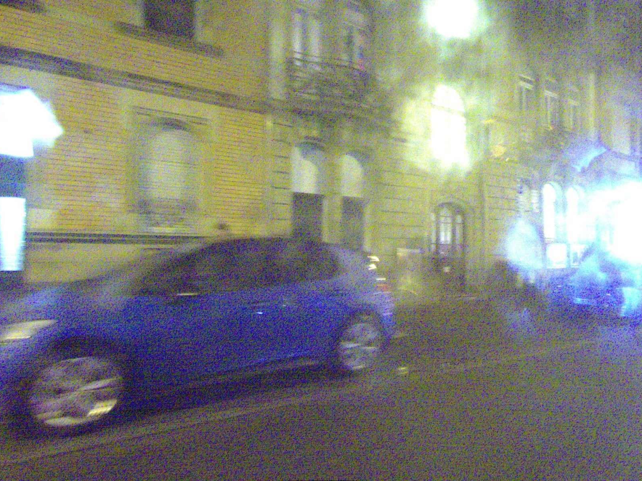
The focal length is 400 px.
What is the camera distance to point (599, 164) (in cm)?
1462

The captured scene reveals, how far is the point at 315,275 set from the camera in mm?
4388

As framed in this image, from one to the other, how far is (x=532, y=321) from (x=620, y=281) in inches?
81.4

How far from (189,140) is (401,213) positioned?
204 inches

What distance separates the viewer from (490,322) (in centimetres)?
783

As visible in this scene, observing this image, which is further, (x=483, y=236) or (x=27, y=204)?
(x=483, y=236)

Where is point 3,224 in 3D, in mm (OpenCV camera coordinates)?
(-4925, -237, 6183)

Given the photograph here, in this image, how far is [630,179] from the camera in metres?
16.1

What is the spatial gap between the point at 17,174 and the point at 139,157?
70.3 inches

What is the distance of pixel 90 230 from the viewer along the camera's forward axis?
6.39 meters

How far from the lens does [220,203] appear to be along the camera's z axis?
7.60 m

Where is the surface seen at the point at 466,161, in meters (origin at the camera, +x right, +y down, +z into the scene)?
(4.20, -2.18, 11.32)

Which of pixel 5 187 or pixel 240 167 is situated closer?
pixel 5 187

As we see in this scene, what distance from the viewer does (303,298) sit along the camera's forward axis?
4083mm

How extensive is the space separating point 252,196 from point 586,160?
12.0m

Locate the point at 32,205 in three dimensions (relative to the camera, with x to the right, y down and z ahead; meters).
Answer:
(-4.45, -0.51, 6.14)

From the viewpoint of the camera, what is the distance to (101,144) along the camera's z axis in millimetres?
6613

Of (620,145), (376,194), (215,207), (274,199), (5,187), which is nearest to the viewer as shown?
(5,187)

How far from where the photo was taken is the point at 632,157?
15933mm

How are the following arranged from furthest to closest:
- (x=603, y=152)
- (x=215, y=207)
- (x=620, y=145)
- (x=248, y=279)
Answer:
(x=620, y=145), (x=603, y=152), (x=215, y=207), (x=248, y=279)

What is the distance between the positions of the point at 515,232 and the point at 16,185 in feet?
40.7

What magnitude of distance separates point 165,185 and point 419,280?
6.32 m

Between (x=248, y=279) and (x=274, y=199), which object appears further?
(x=274, y=199)
